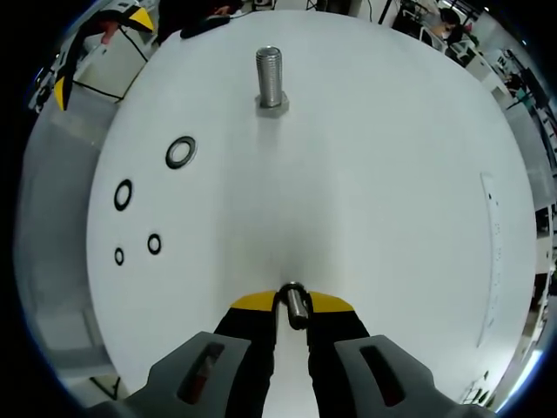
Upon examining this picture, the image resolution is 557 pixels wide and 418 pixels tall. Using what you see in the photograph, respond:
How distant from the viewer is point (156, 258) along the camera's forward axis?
0.132 meters

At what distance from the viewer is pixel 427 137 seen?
160 mm

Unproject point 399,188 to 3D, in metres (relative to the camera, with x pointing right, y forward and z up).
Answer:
(0.106, 0.146, 0.023)

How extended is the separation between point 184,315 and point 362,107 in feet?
0.871

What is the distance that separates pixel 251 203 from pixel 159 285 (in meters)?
0.112

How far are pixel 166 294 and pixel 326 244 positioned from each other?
14.3 centimetres

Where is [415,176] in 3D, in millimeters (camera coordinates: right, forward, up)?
(130, 149, 37)

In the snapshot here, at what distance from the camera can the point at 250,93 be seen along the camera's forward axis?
0.164m

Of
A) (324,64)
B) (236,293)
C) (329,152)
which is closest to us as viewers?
(236,293)

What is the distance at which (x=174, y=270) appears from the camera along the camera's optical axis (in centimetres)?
13.0

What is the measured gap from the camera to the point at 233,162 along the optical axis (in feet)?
0.485

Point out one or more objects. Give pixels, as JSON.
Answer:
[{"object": "small bolt", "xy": [297, 306]}]

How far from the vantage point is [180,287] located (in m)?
0.128

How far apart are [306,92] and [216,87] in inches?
4.09

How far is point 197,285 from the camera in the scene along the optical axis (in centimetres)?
12.9

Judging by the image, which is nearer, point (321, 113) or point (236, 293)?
point (236, 293)

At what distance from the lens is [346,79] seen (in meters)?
0.172

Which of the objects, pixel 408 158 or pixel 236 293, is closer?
pixel 236 293
